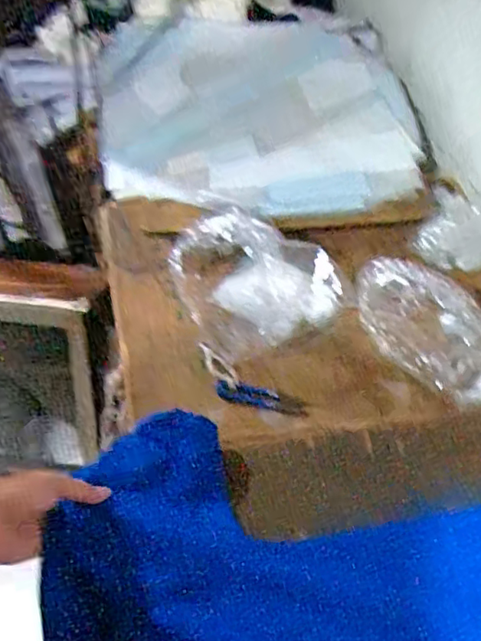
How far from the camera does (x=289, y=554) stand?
593 millimetres

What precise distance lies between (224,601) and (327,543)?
124 mm

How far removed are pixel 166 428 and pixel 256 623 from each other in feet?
0.749

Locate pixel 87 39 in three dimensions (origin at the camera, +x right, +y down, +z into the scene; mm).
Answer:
(-279, -511, 1240)

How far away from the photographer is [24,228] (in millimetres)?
1961

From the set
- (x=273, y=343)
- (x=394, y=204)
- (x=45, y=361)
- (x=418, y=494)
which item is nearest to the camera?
(x=418, y=494)

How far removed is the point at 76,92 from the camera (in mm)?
1256

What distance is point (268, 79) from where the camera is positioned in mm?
1351

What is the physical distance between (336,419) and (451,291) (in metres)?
0.243

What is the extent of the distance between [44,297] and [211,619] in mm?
754

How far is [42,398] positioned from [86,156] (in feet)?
1.777

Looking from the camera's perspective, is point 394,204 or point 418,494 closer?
point 418,494

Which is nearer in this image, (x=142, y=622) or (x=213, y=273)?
(x=142, y=622)

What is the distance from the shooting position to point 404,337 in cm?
83.7

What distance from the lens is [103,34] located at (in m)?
1.221

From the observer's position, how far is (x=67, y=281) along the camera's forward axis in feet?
4.074

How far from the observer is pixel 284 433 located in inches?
27.97

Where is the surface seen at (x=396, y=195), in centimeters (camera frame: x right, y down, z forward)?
(25.5, -19.4, 98.1)

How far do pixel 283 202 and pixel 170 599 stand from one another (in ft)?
2.048

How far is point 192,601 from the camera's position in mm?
565

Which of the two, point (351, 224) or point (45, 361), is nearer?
point (351, 224)

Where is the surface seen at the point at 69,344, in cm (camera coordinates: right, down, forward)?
(-34.6, 5.8, 124.8)

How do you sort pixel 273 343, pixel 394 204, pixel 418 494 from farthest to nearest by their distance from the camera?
pixel 394 204
pixel 273 343
pixel 418 494
